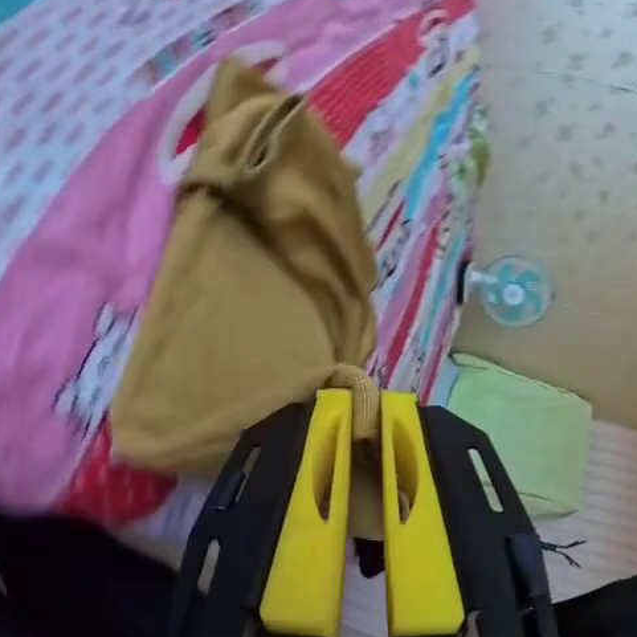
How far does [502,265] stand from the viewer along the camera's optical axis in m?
1.65

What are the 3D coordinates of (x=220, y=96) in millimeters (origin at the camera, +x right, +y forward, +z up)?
(-86, 291, 190)

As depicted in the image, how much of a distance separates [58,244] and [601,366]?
268.3 centimetres

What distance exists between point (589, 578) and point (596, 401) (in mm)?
1326

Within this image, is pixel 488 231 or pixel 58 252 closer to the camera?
pixel 58 252

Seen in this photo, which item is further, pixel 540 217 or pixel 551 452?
pixel 551 452

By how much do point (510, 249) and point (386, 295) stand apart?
1.32 metres

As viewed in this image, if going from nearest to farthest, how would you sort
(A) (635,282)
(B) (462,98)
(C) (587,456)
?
(B) (462,98) → (A) (635,282) → (C) (587,456)

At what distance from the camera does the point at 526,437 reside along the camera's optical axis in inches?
84.34

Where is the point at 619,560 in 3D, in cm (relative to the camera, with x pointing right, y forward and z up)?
(214.9, 170.2, -164.9)

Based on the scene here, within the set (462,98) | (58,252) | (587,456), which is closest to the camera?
(58,252)

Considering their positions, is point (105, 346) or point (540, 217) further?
point (540, 217)

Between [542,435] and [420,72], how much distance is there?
2.32 meters

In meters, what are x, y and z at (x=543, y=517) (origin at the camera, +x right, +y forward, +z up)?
(1.541, 1.994, -1.317)

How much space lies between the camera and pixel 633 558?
167.3 cm

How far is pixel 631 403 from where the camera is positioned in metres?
2.05

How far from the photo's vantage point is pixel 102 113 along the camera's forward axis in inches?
8.44

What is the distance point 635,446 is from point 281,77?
332.8 cm

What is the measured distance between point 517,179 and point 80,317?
1726 mm

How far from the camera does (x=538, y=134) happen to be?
128.1cm

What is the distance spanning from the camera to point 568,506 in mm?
1838

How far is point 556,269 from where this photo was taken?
1686 millimetres

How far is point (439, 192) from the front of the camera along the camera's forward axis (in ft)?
3.48
